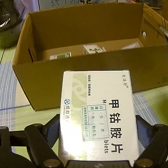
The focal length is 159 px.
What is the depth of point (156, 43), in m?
0.413
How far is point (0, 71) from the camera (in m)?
0.394
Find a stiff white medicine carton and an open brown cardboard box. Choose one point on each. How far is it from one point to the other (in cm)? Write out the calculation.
Stiff white medicine carton: pixel (98, 114), depth ≈ 14.3 cm
Open brown cardboard box: pixel (101, 62), depth ≈ 26.5 cm
Difference in the image plane ≈ 6.0 cm
Depth difference = 26.5 − 14.3 = 12.2 cm
Total distance = √(difference in the image plane² + depth difference²) = √(6.0² + 12.2²) = 13.6 cm
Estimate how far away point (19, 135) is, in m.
0.086
